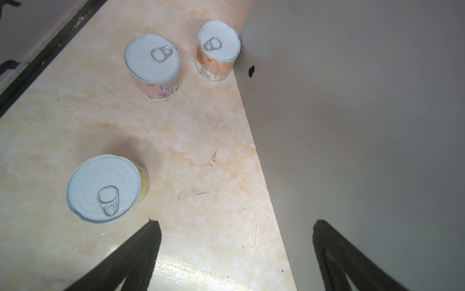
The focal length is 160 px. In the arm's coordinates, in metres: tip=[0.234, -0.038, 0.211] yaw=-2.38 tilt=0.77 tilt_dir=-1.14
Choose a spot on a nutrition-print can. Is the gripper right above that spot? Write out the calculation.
Nutrition-print can: pixel (218, 49)
Spot straight below the gripper: (198, 200)
Gap right in the image ≈ 0.016 m
Gap up in the image ≈ 0.235 m
Image right, in the arm's axes = (cos(yaw), sin(yaw)) = (cos(-2.38), sin(-2.38)) = (-0.724, -0.690)
Image up, in the arm's axes = (-sin(yaw), cos(yaw)) = (0.690, -0.724)
Move = gap right · image right + gap up · image up = 0.016 · (-0.724, -0.690) + 0.235 · (0.690, -0.724) = (0.151, -0.181) m
Goal = tip + move = (0.234, -0.038) + (0.151, -0.181) = (0.385, -0.219) m
Distance to move = √(0.151² + (-0.181)²) = 0.236 m
Lined up (within 0.02 m)? 0.236 ≥ 0.02, so no
